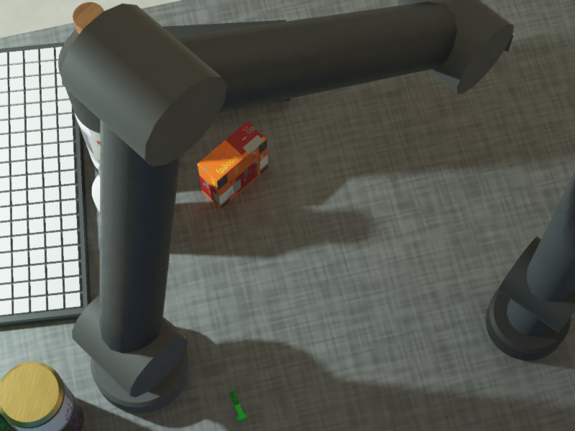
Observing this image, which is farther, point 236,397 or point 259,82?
point 236,397

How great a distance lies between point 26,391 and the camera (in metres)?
1.10

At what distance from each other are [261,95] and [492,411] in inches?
20.91

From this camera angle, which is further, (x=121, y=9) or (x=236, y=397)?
(x=236, y=397)

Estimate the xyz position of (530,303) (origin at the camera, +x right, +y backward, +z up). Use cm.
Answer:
(24.1, -112.2, -8.8)

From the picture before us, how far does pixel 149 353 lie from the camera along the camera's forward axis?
1.10m

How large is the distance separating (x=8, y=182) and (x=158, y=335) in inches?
12.75

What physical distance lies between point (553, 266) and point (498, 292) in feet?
0.70

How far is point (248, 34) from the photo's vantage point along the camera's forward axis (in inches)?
33.28

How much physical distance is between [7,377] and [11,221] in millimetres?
243

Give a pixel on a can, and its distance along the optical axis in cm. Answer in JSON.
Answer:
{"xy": [39, 399], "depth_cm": 110.0}

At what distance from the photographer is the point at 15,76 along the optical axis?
1368mm

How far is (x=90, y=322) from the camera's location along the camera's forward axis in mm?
1116

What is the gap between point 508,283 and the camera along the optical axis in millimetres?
1124

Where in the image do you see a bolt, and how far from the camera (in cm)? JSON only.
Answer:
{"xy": [238, 406], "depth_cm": 121.2}

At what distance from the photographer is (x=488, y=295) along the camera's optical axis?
1268 mm

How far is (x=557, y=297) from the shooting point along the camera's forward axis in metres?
1.09

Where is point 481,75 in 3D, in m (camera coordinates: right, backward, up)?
(0.183, -1.062, 0.132)

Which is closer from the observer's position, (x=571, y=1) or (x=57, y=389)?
(x=57, y=389)
